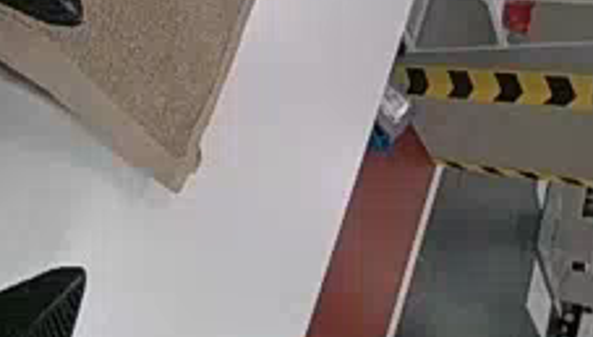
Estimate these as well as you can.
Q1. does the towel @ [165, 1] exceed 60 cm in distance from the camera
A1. no

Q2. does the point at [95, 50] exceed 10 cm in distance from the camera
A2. yes

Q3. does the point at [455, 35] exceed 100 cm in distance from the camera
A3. yes

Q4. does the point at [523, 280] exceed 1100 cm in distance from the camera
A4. no

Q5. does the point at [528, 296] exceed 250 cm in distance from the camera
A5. yes

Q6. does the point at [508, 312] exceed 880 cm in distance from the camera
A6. no

